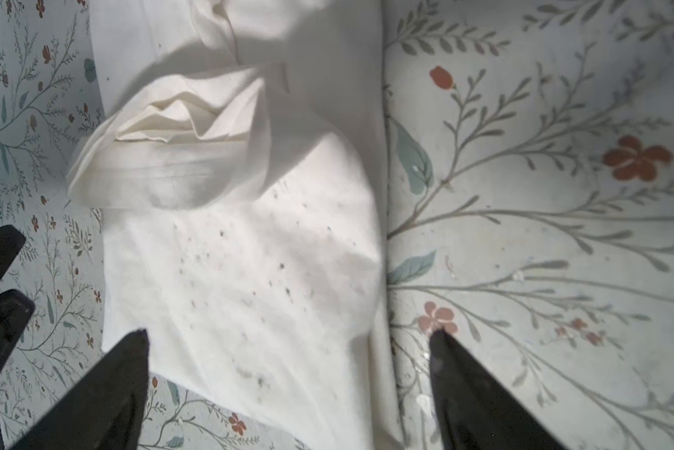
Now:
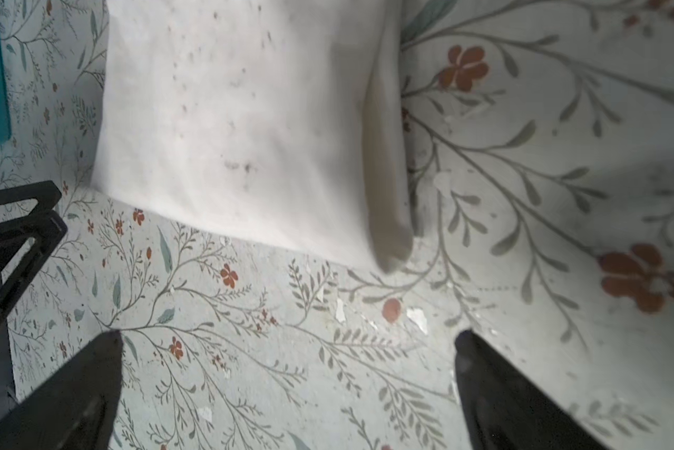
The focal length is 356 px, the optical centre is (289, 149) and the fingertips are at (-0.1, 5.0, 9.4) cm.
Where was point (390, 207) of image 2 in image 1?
[387, 428]
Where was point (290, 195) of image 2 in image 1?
[300, 420]
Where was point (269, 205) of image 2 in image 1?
[282, 420]
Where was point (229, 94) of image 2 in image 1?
[240, 309]
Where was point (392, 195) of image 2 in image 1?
[388, 418]
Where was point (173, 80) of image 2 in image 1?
[180, 273]
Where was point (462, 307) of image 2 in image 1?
out of view
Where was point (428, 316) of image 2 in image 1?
out of view
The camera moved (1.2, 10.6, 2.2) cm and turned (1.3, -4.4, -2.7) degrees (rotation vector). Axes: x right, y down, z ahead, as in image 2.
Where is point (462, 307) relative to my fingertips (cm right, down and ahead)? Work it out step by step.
In image 1: out of view, so can't triangulate
Depth: about 13.0 cm
Right of the camera: about 6.4 cm
Down from the camera: about 5.4 cm
Offset = (right, down, depth) - fingertips = (6.4, 5.4, 13.0) - (-0.1, 5.0, 9.4) = (6.5, 0.4, 3.6) cm
Would closing now pinch that exact spot? no
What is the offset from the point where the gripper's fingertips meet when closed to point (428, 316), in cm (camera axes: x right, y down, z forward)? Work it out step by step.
In image 1: out of view, so can't triangulate
Depth: about 13.8 cm
Right of the camera: about 5.4 cm
Down from the camera: about 6.1 cm
Offset = (right, down, depth) - fingertips = (5.4, 6.1, 13.8) - (-0.1, 5.0, 9.4) = (5.5, 1.1, 4.4) cm
Would closing now pinch that exact spot? no
